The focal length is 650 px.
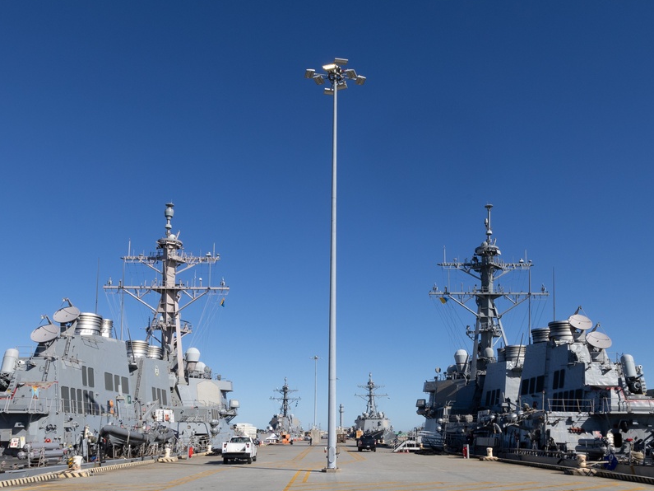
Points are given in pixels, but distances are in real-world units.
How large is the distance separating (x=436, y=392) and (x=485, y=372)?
20.6 feet

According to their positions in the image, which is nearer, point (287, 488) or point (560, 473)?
point (287, 488)

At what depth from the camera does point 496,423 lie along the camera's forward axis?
116 ft

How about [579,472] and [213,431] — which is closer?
[579,472]

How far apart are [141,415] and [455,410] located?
24214 mm

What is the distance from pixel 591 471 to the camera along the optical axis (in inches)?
920

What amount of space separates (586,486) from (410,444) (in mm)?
30583

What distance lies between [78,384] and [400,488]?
645 inches

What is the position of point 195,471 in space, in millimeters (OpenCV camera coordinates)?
(-4833, 8292, 23958)

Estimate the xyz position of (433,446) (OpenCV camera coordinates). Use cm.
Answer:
(739, 1402, 4552)

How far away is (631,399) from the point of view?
28.9m

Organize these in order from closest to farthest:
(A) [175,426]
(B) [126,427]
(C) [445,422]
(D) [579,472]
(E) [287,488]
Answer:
(E) [287,488] → (D) [579,472] → (B) [126,427] → (A) [175,426] → (C) [445,422]

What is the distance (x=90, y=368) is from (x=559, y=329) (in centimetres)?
2461

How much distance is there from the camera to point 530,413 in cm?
3171

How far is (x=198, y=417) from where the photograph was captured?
4368 cm

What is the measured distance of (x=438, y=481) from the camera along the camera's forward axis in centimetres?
2001

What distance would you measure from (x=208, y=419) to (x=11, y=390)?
21.3m

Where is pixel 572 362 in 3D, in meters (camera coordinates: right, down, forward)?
(12.42, 5.94, 33.10)

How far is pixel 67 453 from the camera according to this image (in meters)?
24.8

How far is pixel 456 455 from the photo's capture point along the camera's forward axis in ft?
128

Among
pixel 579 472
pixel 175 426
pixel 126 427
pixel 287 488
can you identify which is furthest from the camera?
pixel 175 426

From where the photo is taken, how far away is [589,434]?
28.6m

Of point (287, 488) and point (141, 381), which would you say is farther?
point (141, 381)
